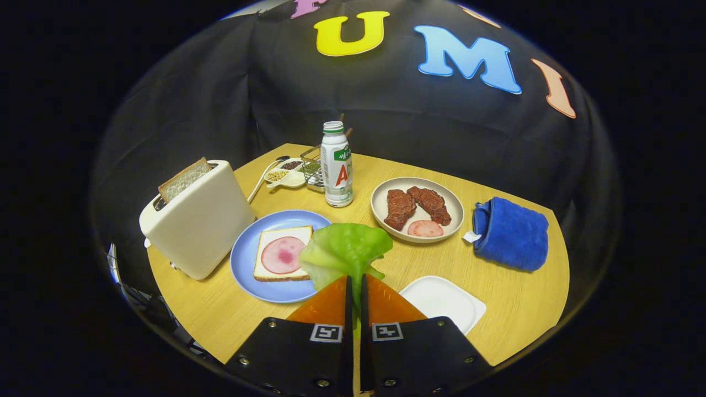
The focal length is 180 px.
Which side of the image, left or right, is nearer to the blue plate at <246, 258>?
A: right B: left
B
If you had to point to where the blue plate at <246, 258> isn't, would you point left or right of centre?
A: left B: right
B
